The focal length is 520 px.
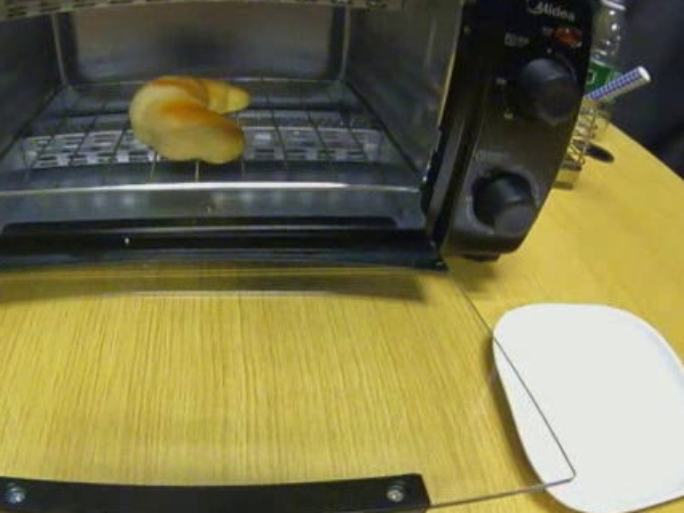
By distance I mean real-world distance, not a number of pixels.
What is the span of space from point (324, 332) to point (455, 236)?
0.09 m

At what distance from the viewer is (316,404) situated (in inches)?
7.99

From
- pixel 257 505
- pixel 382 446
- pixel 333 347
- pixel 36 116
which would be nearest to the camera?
pixel 257 505

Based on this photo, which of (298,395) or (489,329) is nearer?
(298,395)

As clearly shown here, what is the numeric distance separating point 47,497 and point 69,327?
0.11 metres

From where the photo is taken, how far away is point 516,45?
188mm

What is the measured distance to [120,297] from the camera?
0.772 feet

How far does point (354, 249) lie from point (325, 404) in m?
0.09

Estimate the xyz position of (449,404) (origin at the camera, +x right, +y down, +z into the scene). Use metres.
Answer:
(0.050, 0.071, 0.214)

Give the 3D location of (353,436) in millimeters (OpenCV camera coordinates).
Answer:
(7, 80, 193)

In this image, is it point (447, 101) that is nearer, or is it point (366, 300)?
point (447, 101)

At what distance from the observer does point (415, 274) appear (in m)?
0.28

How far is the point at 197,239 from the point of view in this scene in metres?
0.24

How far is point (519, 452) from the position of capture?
7.77 inches

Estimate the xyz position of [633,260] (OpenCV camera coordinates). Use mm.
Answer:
(220, -3, 339)

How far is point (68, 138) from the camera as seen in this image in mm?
277

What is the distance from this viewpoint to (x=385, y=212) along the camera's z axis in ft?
0.86

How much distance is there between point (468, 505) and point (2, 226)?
0.854 ft

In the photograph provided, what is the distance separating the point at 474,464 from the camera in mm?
190

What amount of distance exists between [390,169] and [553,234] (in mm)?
146

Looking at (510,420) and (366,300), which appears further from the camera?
(366,300)

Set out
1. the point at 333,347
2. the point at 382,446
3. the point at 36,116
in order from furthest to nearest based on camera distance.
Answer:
the point at 36,116, the point at 333,347, the point at 382,446

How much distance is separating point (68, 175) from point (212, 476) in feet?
0.65
